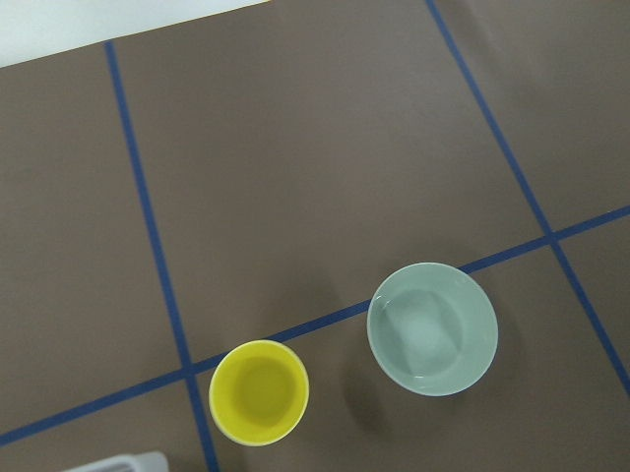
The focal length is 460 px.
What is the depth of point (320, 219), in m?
0.49
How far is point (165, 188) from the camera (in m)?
0.49
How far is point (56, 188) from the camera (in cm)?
48.5
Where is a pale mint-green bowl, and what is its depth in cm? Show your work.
Position in the image: (431, 319)
Endpoints: (432, 263), (432, 395)
Apparent size = 395 - 263 = 132 px
Physical size ~ 12.2 cm
Depth = focal length * physical size / apparent size = 460 * 12.2 / 132 = 42.5 cm
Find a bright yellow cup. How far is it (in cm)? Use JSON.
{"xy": [259, 383], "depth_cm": 43.2}
